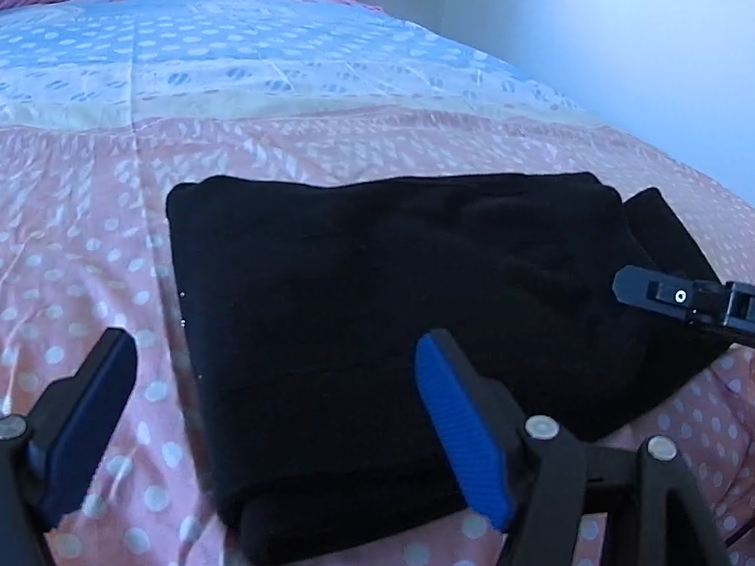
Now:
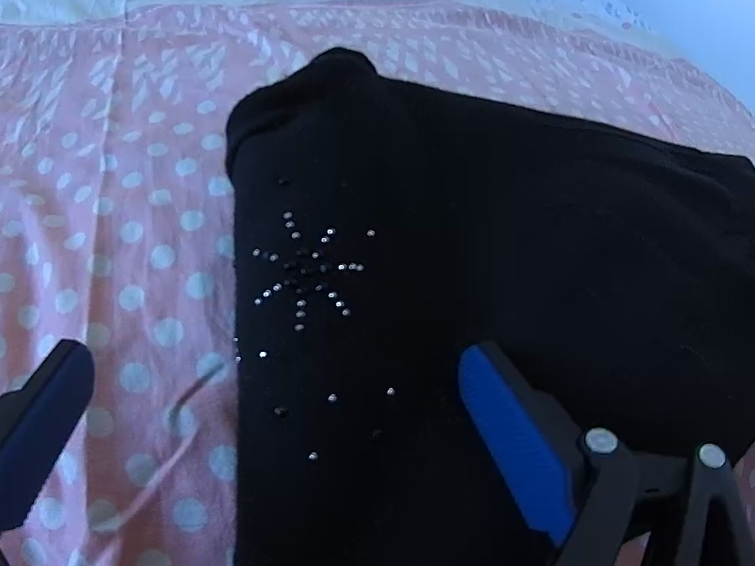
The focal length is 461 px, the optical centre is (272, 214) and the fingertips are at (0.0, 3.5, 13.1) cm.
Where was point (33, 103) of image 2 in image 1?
[67, 194]
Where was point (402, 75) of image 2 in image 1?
[372, 169]
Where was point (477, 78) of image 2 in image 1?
[430, 166]
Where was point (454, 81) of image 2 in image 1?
[412, 170]
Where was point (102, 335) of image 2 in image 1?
[182, 358]
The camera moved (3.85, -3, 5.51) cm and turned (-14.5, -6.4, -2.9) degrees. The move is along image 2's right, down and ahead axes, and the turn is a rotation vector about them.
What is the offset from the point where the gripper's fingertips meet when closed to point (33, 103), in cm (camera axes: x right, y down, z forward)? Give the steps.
Match in image 1: (67, 194)
Lens distortion: too large to triangulate
Estimated depth ≈ 24.5 cm
Right of the camera ≈ -14.4 cm
Down from the camera ≈ -6.7 cm
From the fingertips = (right, down, depth) - fingertips = (-14.4, -6.7, 24.5) - (0.0, 3.5, 13.1) = (-14.4, -10.2, 11.4) cm
Between the fingers? no
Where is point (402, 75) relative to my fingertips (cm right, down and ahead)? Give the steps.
Match in image 1: (372, 169)
Lens distortion: too large to triangulate
Estimated depth ≈ 25.3 cm
Right of the camera ≈ 7.6 cm
Down from the camera ≈ -8.1 cm
From the fingertips = (right, down, depth) - fingertips = (7.6, -8.1, 25.3) - (0.0, 3.5, 13.1) = (7.6, -11.6, 12.2) cm
Between the fingers? no
